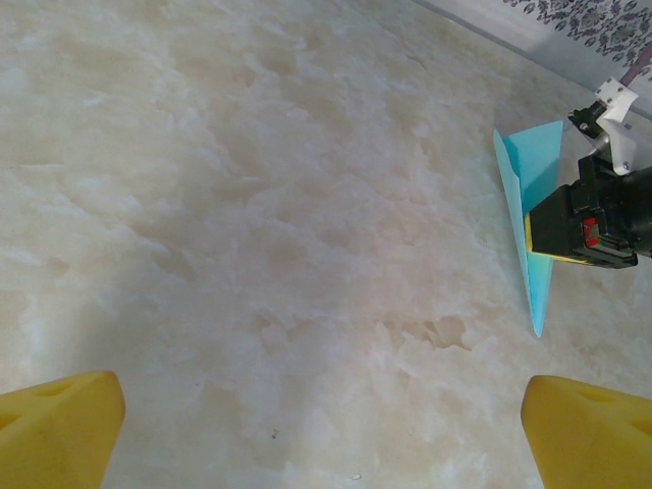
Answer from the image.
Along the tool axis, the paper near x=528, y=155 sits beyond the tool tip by 313 mm.
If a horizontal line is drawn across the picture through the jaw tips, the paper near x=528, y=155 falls above it.
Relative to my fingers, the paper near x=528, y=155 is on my right.
